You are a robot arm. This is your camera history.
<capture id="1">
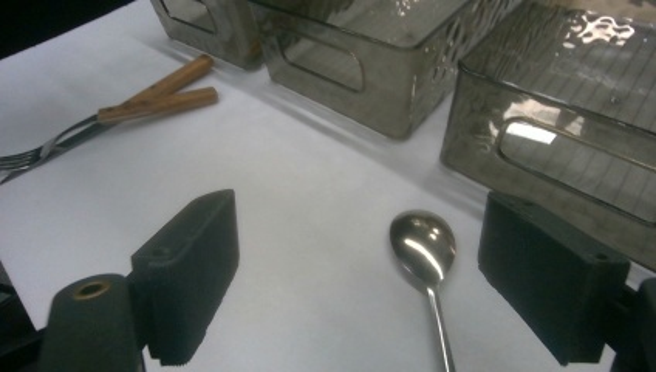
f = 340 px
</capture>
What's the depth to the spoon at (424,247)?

196 mm

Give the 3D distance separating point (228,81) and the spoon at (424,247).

243 mm

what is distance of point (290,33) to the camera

249 mm

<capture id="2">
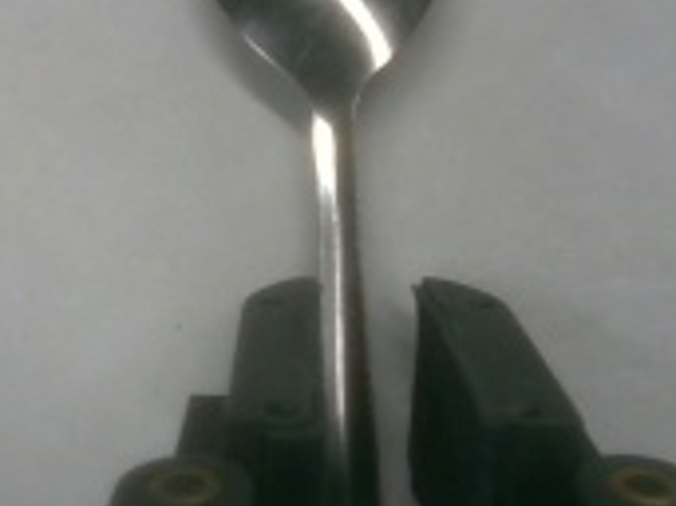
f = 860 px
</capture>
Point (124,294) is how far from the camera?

116 mm

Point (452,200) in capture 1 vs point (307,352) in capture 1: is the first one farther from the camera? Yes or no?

yes

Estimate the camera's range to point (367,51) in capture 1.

209 mm

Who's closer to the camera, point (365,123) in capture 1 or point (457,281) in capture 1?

point (457,281) in capture 1

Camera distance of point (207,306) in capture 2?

115 mm

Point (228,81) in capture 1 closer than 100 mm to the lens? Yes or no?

no

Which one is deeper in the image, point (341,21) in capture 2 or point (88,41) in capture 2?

point (88,41) in capture 2

